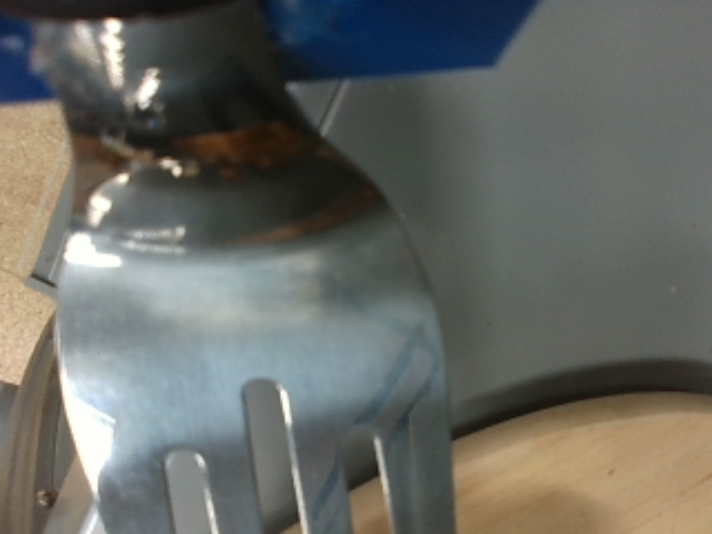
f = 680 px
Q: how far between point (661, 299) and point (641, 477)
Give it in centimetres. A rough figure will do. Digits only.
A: 4
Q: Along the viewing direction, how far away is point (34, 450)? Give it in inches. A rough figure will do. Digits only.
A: 9
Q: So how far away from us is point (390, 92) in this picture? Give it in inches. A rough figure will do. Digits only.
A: 5
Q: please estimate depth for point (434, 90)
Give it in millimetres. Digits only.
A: 124
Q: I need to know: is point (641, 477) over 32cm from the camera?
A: no
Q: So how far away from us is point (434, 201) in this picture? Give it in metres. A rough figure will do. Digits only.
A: 0.13
